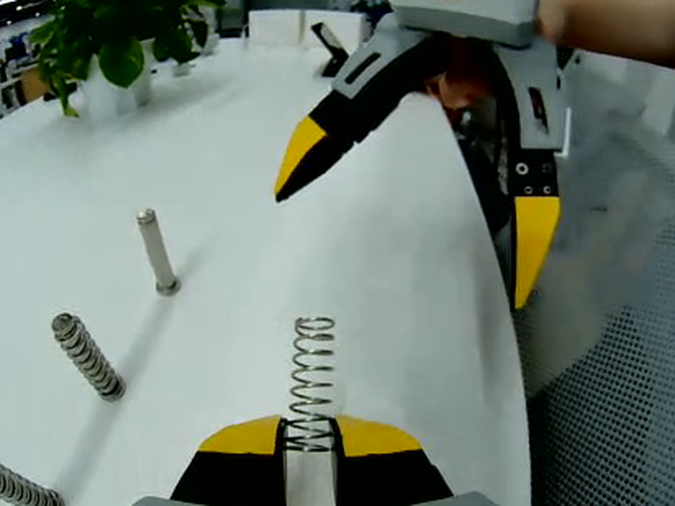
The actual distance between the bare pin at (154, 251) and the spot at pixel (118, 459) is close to 0.122 meters.
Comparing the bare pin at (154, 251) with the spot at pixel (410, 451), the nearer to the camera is the spot at pixel (410, 451).
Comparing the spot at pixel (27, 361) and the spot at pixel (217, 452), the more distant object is the spot at pixel (27, 361).
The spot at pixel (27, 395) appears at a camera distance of 0.130 meters.
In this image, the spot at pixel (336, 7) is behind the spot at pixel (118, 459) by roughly 4.285 meters.
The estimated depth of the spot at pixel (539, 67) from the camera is 0.134 meters.
